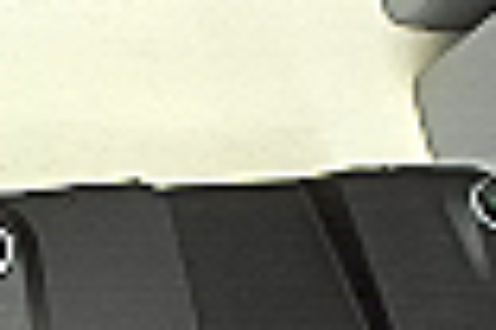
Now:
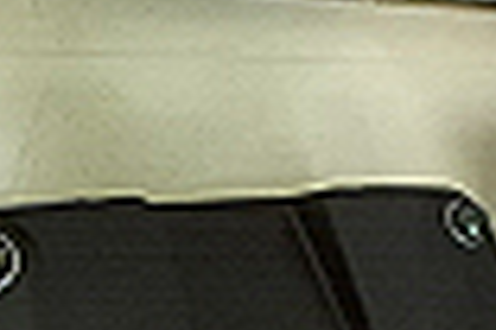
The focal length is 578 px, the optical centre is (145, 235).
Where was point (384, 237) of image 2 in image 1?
[403, 221]
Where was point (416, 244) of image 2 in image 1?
[437, 227]
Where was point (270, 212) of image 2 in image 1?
[281, 194]
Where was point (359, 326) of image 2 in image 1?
[375, 315]
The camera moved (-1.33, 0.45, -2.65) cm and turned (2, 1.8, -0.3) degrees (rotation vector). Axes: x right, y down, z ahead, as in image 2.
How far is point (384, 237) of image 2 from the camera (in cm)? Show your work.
Match in image 1: (403, 221)
Lens distortion: small
Without the rotation = (403, 221) rotated by (-2, -1.8, 0.3) degrees = (381, 243)
Disparity in y = 243 − 237 = 6 px, too small to triangulate
Depth by eye ≈ 62.5 cm
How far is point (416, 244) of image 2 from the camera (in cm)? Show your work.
Match in image 1: (437, 227)
Lens distortion: small
Without the rotation = (437, 227) rotated by (-2, -1.8, 0.3) degrees = (415, 249)
Disparity in y = 249 − 244 = 5 px, too small to triangulate
Depth by eye ≈ 63.6 cm
